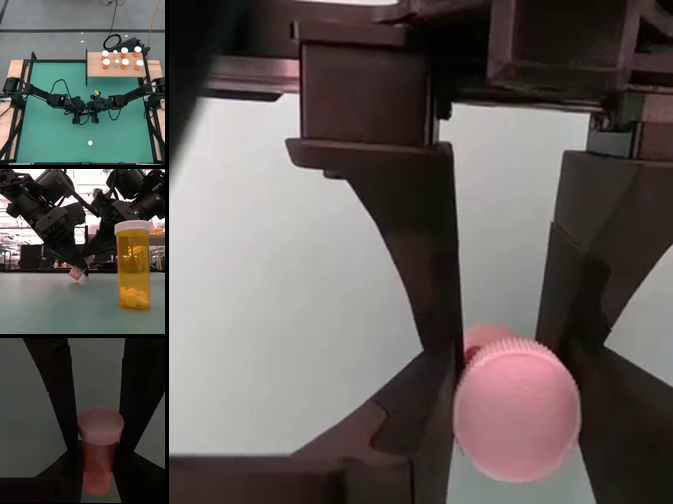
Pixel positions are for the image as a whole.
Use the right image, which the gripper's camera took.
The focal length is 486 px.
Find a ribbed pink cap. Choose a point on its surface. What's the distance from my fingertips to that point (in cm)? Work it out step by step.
Where the fingertips would meet: pixel (509, 354), depth ≈ 10.9 cm
Ribbed pink cap: pixel (516, 413), depth ≈ 9.3 cm
Forward = object depth - fingertip depth = 9.3 - 10.9 = -1.6 cm
Right of the fingertips ≈ 0.0 cm
Down from the fingertips ≈ 0.9 cm
Distance = √(forward² + right² + down²) = √((-1.6)² + 0.0² + 0.9²) = 1.8 cm
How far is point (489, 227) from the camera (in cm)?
19.0
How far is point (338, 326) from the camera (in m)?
0.174
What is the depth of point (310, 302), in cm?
18.0
